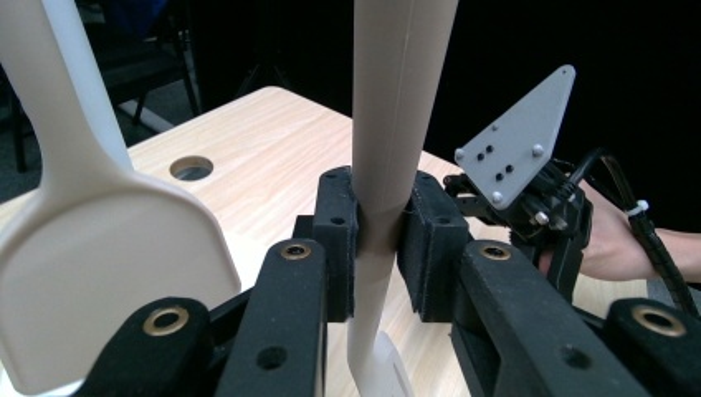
- the spot at column 195, row 331 camera distance: 5.7 centimeters
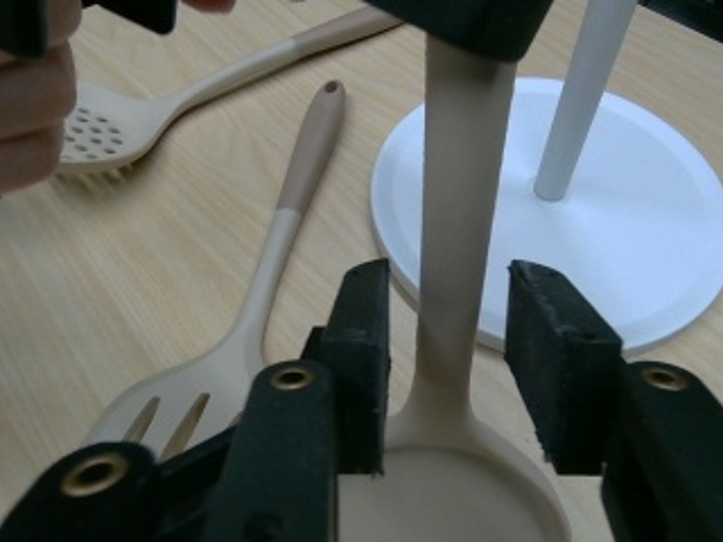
- the spot at column 396, row 276 camera distance: 26.2 centimeters
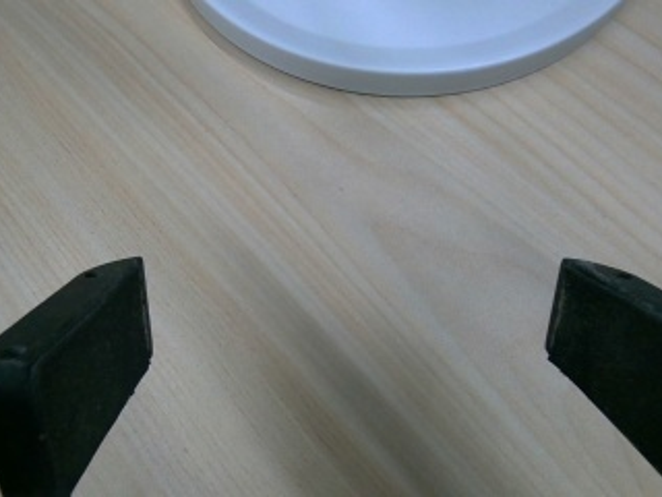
- the spot at column 243, row 152 camera distance: 16.1 centimeters
